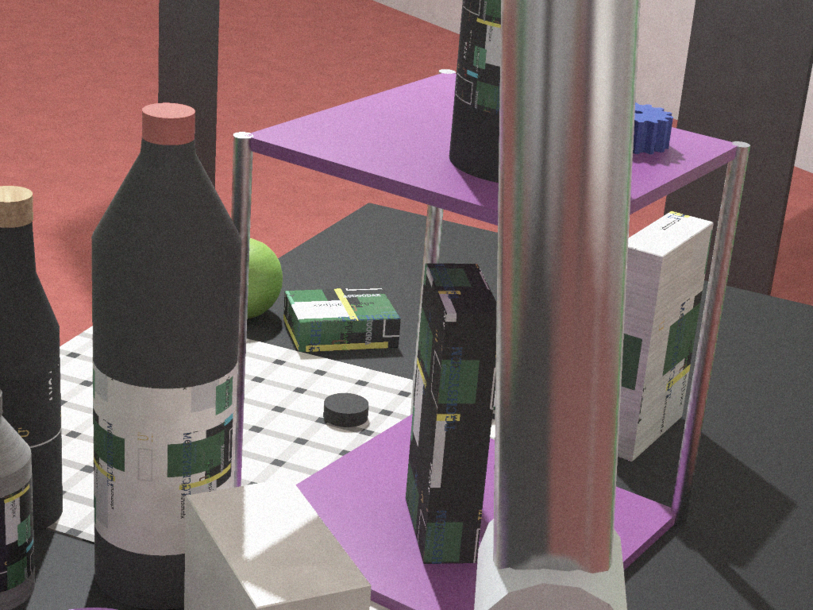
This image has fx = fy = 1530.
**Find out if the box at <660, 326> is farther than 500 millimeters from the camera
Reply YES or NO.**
YES

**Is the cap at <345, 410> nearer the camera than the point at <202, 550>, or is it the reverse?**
point at <202, 550>

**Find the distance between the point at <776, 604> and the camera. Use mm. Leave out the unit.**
1017

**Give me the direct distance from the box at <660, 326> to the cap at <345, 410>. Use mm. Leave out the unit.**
252

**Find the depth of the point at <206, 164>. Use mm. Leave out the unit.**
2553

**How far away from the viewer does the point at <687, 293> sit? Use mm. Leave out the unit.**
1183

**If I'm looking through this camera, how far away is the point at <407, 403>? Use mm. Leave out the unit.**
1242

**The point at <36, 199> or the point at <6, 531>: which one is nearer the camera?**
point at <6, 531>

